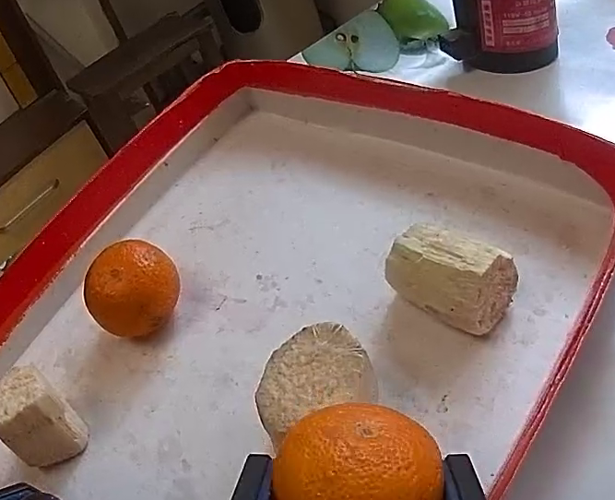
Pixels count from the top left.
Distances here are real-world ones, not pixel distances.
**What is the distance between point (142, 176) and point (539, 219), measured point to point?**
0.177m

**Is point (142, 176) nearer to the camera than point (443, 274), or the other way round?**
Point (443, 274)

**What's the depth to point (89, 467)?**
0.178m

